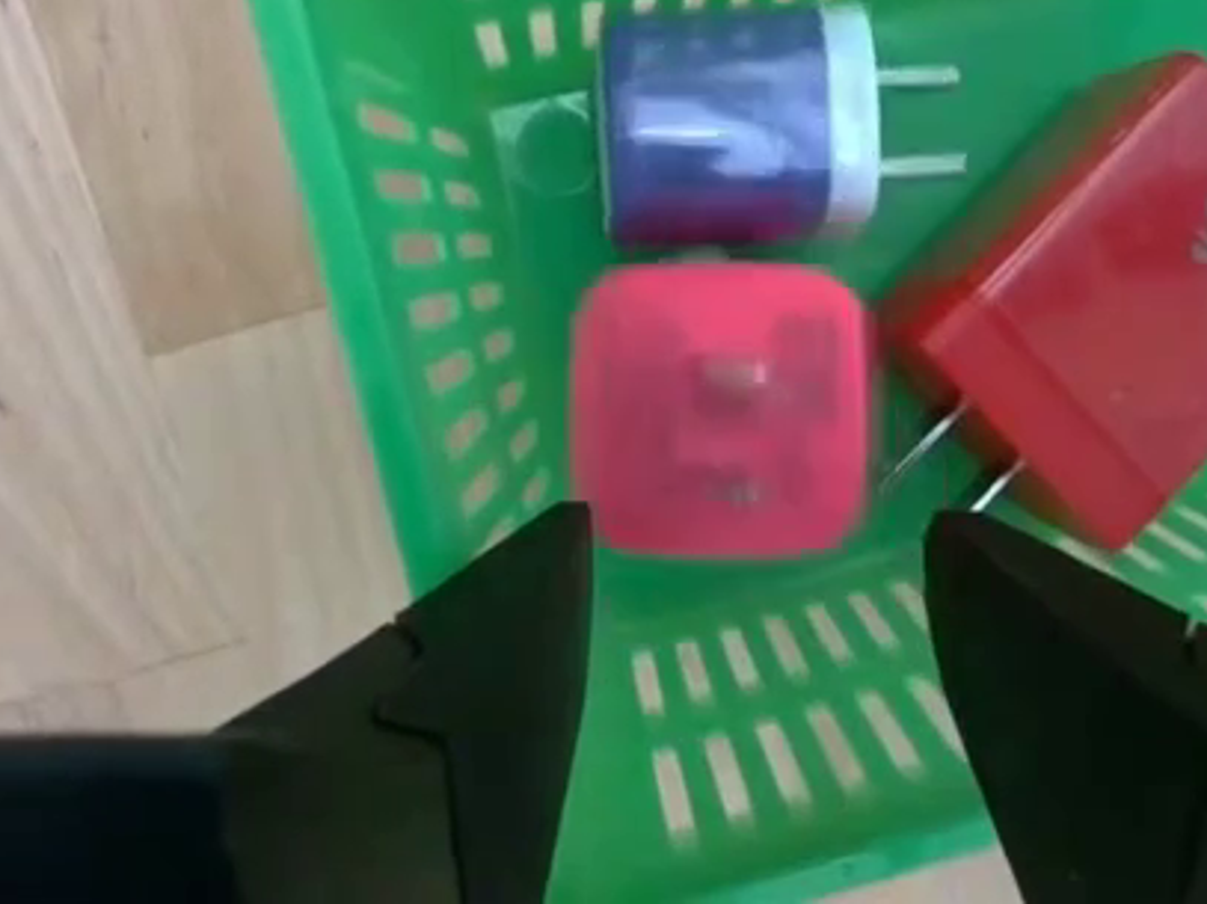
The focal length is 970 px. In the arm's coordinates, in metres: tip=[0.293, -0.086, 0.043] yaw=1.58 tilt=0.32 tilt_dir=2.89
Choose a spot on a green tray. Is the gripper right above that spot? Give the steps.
Green tray: at (395, 401)
Spot straight below the gripper: (746, 534)
Error right in the picture ≈ -0.037 m
Error up in the picture ≈ 0.017 m
Picture right, in the arm's axes = (cos(yaw), sin(yaw)) = (cos(1.58), sin(1.58)) = (-0.009, 1.000)
Picture up, in the arm's axes = (-sin(yaw), cos(yaw)) = (-1.000, -0.009)
Move = error right * picture right + error up * picture up = -0.037 * (-0.009, 1.000) + 0.017 * (-1.000, -0.009) = (-0.017, -0.037) m
New position = tip + move = (0.293, -0.086) + (-0.017, -0.037) = (0.276, -0.123) m
Length of the move = sqrt((-0.017)^2 + (-0.037)^2) = 0.041 m
Lined up (within 0.02 m)? 0.041 >= 0.02, so no
